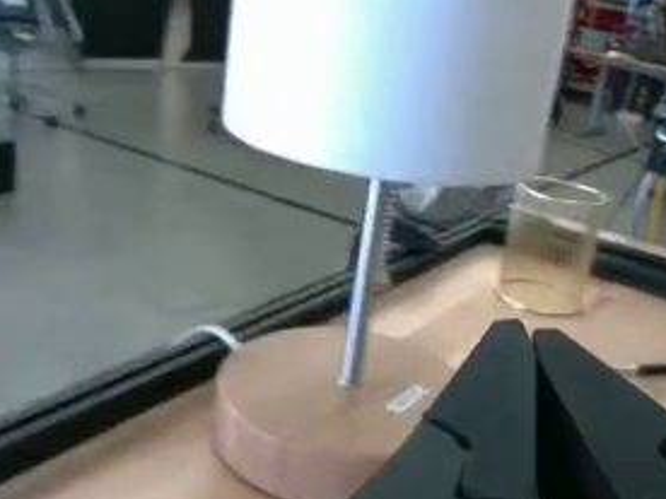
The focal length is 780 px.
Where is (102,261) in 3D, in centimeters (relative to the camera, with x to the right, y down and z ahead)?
(-74.1, 3.7, 274.6)

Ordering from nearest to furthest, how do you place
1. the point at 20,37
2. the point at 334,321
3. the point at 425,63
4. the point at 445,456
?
the point at 445,456 → the point at 425,63 → the point at 334,321 → the point at 20,37

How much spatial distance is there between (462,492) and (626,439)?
1.9cm

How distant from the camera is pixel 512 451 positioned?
0.224 feet

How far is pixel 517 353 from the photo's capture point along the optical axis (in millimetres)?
93

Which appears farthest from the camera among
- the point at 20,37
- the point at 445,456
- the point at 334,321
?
the point at 20,37

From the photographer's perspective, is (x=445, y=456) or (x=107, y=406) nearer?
(x=445, y=456)

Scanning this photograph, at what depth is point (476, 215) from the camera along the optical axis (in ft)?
2.161

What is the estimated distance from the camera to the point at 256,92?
1.072 feet

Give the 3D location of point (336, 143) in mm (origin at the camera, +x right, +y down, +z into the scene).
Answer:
(3, -42, 308)

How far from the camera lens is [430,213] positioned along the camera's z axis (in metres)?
0.640

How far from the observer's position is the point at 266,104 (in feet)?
1.058

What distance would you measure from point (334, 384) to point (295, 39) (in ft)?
0.554

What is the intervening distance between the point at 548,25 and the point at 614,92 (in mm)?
3978

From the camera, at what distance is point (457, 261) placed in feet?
1.940

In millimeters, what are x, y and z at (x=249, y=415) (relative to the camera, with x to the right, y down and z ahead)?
(-35, 73, 359)

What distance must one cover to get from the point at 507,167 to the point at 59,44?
189.22 inches

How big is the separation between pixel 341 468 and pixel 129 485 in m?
0.083

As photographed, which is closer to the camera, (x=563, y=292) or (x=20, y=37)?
(x=563, y=292)

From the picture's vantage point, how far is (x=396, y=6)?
295 mm

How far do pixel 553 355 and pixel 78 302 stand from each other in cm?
252.0

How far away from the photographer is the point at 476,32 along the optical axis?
301mm

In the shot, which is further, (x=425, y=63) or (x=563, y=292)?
(x=563, y=292)
